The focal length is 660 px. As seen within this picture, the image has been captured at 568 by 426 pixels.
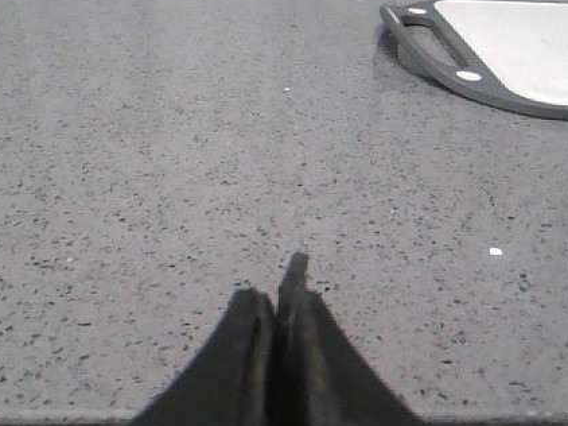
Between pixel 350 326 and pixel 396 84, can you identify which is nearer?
pixel 350 326

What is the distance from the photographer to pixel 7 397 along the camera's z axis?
7.24 inches

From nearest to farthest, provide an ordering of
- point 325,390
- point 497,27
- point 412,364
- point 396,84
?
point 325,390, point 412,364, point 396,84, point 497,27

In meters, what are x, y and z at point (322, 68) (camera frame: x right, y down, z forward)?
(0.025, -0.094, 0.423)

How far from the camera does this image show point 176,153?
0.312 m

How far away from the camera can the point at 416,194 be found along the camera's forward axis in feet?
0.954

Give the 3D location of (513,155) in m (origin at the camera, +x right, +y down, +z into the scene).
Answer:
(0.114, -0.029, 0.329)

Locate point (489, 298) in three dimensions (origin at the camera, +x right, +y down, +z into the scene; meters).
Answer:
(0.071, 0.030, 0.231)

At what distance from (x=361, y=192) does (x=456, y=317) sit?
0.084 m

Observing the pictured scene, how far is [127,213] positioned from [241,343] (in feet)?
0.571

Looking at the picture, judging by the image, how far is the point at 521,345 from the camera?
8.33 inches

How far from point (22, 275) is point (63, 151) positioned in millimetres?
94

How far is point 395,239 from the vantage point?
0.259m

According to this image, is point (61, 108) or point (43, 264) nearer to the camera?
point (43, 264)

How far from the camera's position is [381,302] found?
22.6 centimetres

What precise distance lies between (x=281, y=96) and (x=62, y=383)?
0.231m

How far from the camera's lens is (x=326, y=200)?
0.925 ft

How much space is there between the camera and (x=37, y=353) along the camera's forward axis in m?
0.198

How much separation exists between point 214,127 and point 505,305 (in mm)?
174

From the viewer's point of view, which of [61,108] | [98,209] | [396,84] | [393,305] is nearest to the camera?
[393,305]

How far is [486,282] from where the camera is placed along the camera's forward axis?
23.9 centimetres

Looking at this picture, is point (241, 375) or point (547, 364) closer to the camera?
point (241, 375)
